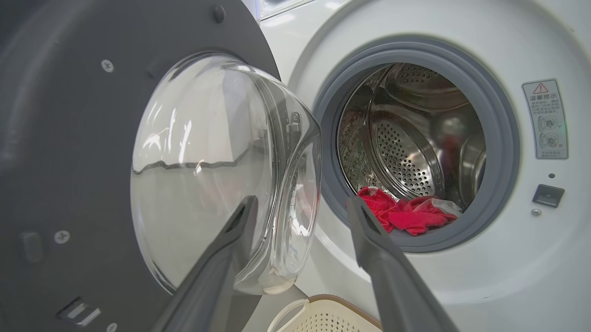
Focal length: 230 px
[request] Give an estimate of the distance between the drum at pixel [406, 152] and point [164, 144].
A: 135.3 cm
B: 68.4 cm
[reply] B
[request] Measure the straight-line distance from point [371, 223] to point [341, 68].
A: 35.2 cm
B: 74.3 cm
C: 7.9 cm
D: 16.7 cm
[reply] A
[request] Tell me if point [164, 144] is farther away than the drum at pixel [406, 152].
A: Yes
B: No
[reply] B
[request] Nearer to camera: point [275, 166], or point [95, 251]?
A: point [95, 251]
B: point [275, 166]
[reply] A
